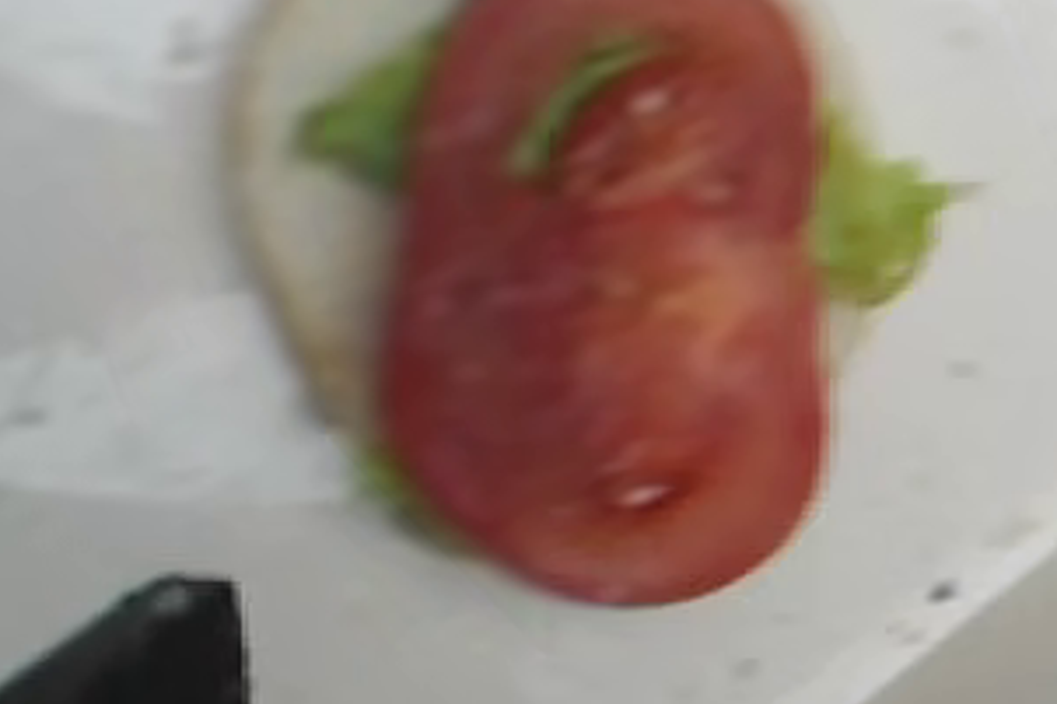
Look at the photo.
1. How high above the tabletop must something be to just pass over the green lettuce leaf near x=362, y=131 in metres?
The top of the green lettuce leaf near x=362, y=131 is 0.022 meters above the tabletop.
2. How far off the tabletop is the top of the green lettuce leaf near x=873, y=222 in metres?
The top of the green lettuce leaf near x=873, y=222 is 0.026 meters above the tabletop.
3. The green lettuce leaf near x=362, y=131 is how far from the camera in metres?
From the lens, the green lettuce leaf near x=362, y=131 is about 0.218 meters away.
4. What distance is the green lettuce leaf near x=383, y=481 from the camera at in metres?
In this image, the depth of the green lettuce leaf near x=383, y=481 is roughly 0.226 meters.
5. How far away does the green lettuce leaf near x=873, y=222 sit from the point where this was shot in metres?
The distance from the camera to the green lettuce leaf near x=873, y=222 comes out to 0.250 meters.
